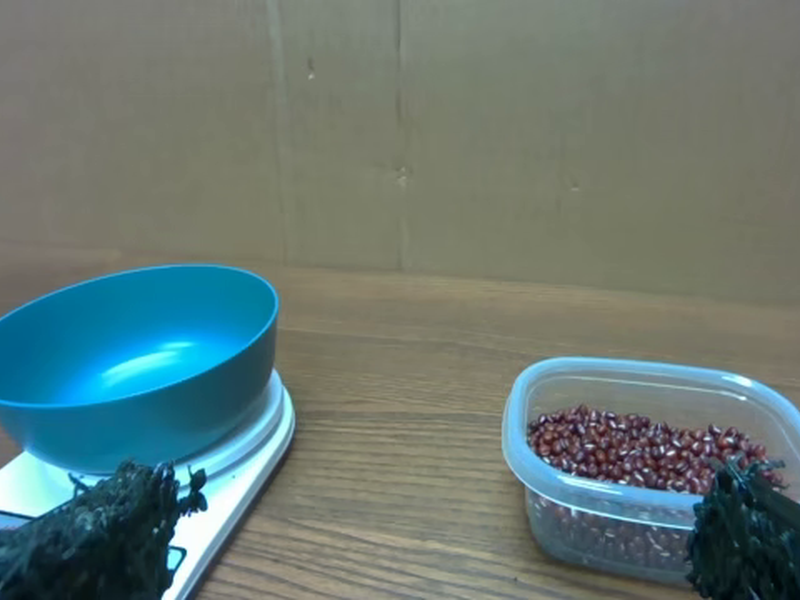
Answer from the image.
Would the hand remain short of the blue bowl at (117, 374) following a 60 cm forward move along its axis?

nope

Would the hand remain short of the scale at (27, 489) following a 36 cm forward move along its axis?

nope

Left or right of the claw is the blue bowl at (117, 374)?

left

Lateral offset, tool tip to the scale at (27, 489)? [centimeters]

24.0 cm to the left

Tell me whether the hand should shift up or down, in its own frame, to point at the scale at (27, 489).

down

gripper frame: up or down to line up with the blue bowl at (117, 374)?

down

